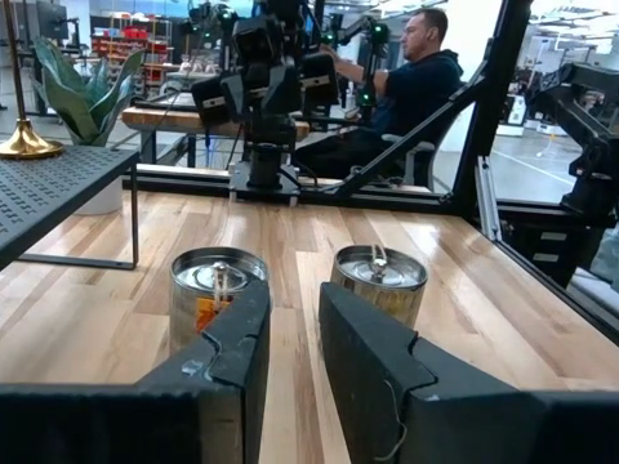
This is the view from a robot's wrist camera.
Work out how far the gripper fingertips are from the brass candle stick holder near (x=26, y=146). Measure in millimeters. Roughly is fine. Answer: about 410 mm
